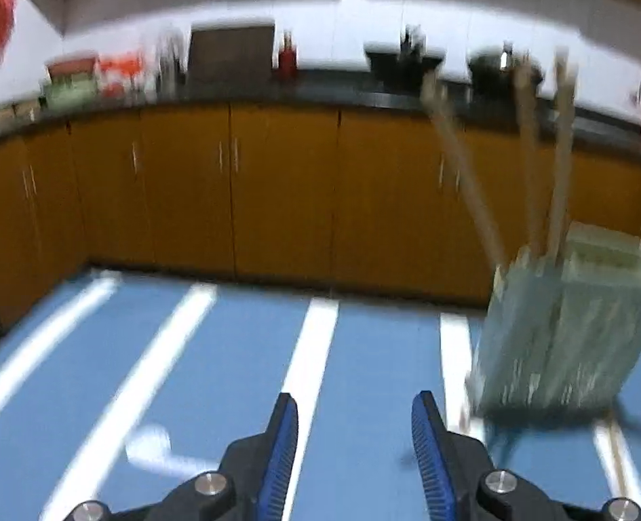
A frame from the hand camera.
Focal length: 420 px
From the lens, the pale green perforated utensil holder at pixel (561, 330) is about 24.1 cm away.
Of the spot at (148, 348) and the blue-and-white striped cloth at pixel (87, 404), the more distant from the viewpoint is the spot at (148, 348).
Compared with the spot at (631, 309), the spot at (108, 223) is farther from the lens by 143.7 cm.
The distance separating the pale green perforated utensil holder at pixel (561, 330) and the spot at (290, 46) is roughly 181.5 cm.
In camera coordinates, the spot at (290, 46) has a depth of 171.2 cm.
